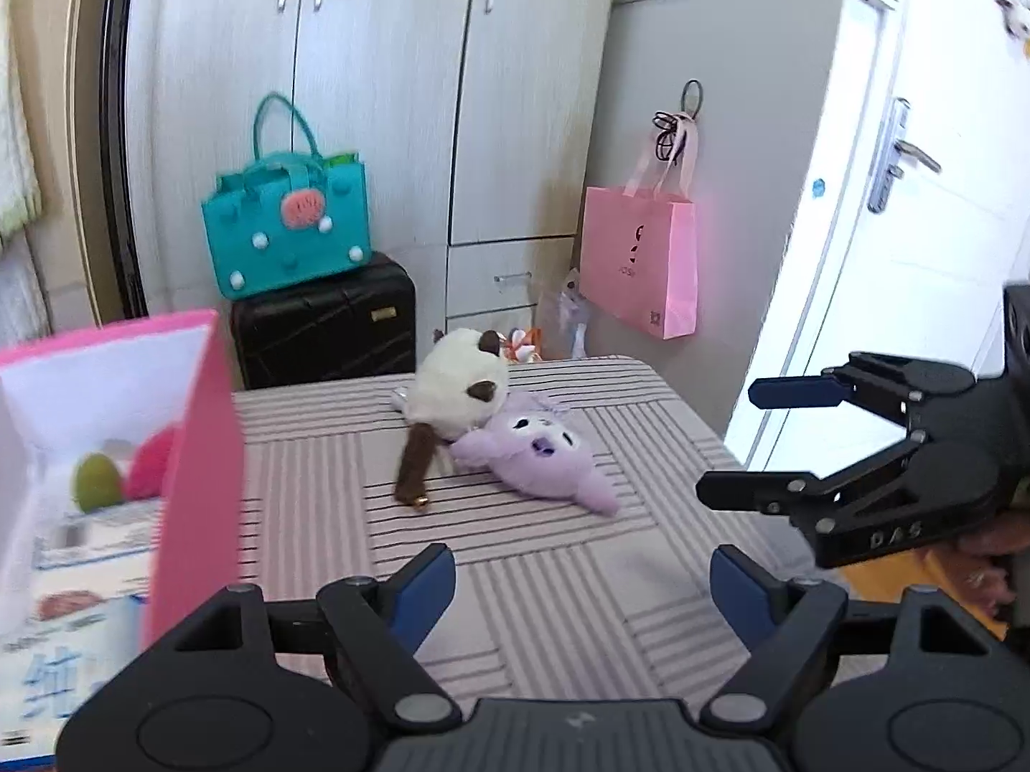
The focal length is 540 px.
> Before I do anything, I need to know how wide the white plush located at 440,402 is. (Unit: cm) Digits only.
6.1
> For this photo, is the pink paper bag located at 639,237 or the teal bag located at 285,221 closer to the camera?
teal bag
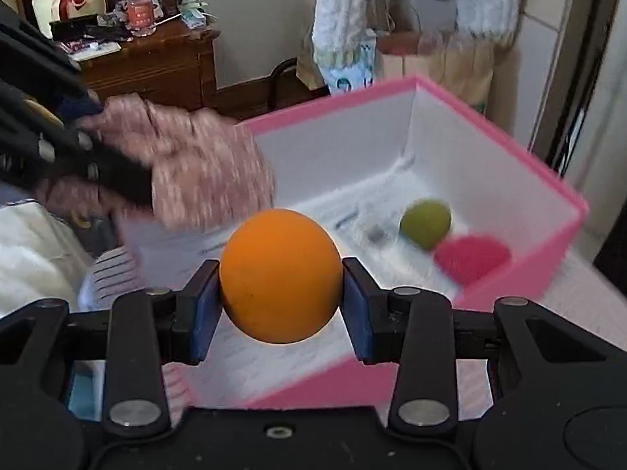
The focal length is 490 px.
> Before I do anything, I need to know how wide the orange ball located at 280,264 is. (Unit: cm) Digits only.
3.4
